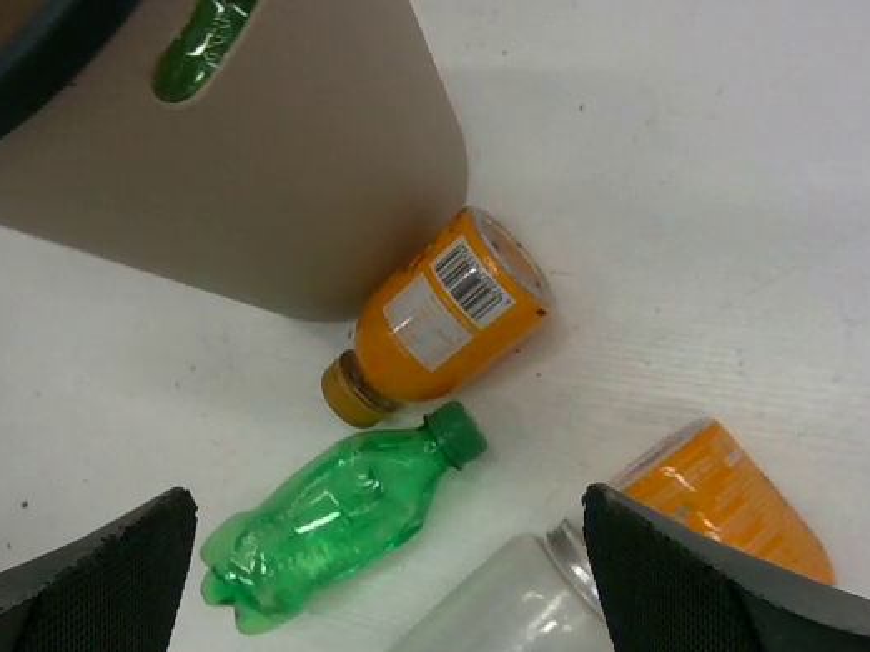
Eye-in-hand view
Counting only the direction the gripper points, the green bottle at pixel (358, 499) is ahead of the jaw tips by 9 cm.
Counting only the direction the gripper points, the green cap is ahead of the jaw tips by 11 cm.
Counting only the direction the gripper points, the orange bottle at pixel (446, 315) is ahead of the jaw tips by 13 cm.
